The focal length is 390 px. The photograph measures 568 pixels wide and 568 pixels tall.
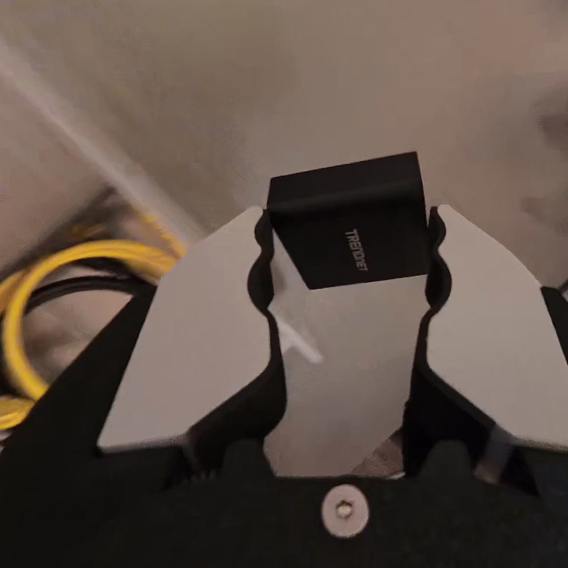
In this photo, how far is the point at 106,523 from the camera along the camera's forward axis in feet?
0.197

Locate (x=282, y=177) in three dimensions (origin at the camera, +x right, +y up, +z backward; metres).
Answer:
(0.001, 0.038, -0.136)

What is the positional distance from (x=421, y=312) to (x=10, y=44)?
13.47 inches

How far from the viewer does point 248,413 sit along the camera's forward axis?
74 mm

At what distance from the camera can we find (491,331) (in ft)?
0.243

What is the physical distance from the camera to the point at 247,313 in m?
0.087

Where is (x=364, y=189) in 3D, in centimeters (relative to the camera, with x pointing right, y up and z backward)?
(2.6, 3.0, -11.8)

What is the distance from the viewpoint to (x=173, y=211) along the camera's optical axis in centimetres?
27.7

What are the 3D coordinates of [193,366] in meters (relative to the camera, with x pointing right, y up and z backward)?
(-0.015, -0.014, -0.078)

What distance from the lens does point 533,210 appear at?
33.2 cm

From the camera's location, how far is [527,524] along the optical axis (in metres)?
0.047

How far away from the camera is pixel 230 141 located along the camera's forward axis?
262 millimetres

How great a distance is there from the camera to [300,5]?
232mm

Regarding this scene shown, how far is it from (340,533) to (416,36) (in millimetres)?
300
